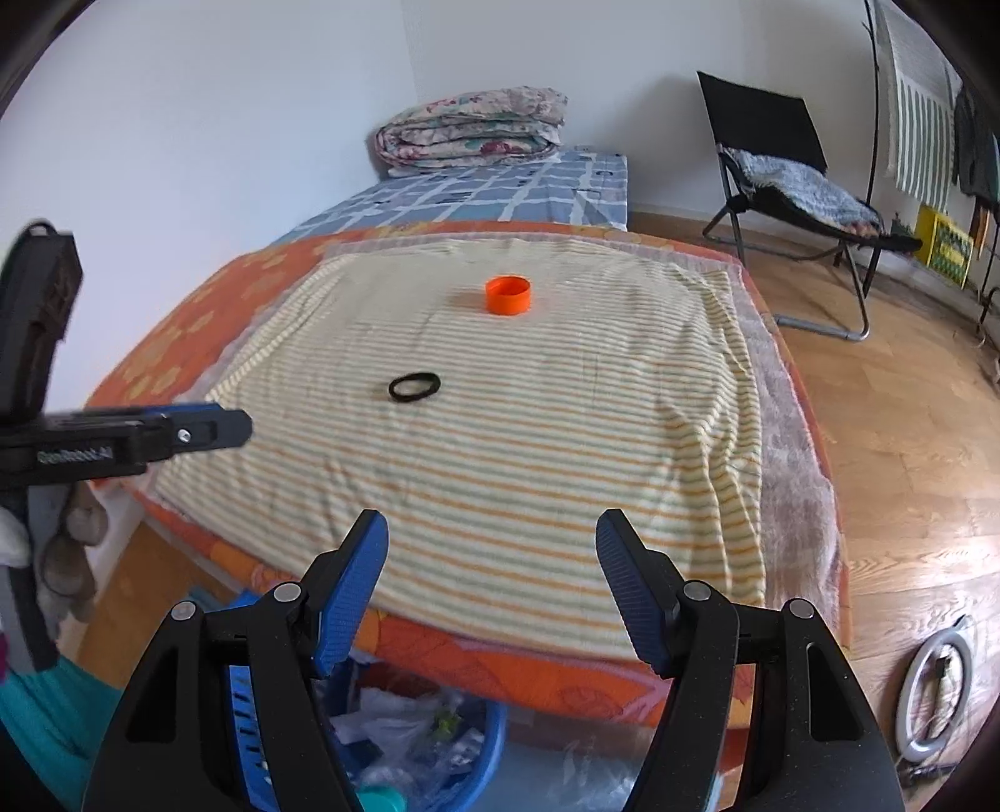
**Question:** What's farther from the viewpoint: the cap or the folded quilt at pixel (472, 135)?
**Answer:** the folded quilt

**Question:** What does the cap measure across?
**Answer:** 4.6 centimeters

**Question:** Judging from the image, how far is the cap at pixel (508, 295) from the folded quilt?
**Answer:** 122.6 centimeters

